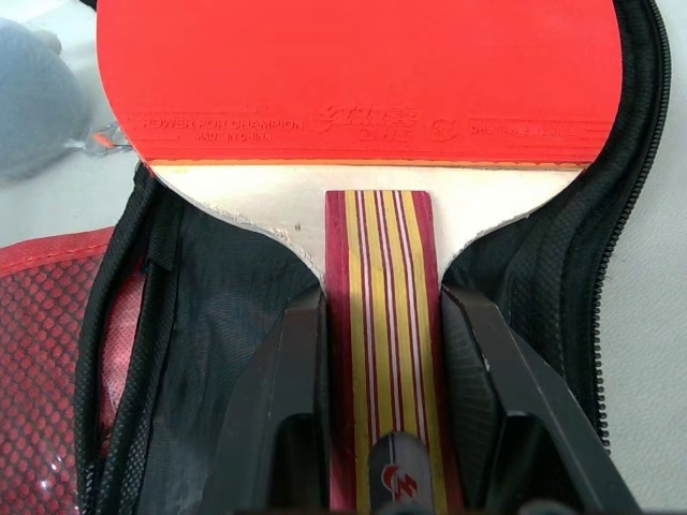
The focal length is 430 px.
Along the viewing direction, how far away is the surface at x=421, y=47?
Estimated at 11.5 cm.
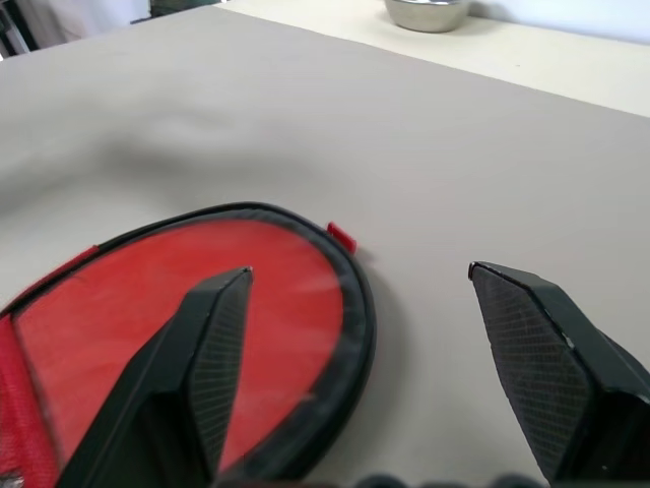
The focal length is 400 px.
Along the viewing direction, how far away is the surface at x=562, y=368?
Estimated at 6.6 cm.
